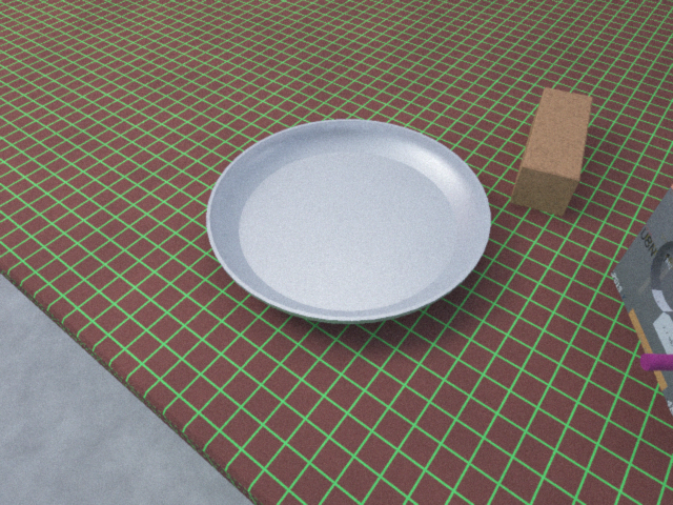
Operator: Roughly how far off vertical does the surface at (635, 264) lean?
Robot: Approx. 0 degrees
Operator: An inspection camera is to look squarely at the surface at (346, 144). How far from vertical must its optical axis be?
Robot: Approx. 34 degrees
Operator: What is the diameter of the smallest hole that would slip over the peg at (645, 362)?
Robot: Approx. 0.6 centimetres
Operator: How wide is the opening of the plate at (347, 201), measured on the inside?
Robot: Approx. 14.9 centimetres
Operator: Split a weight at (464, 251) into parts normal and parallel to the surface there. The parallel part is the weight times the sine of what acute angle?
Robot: Approx. 36 degrees
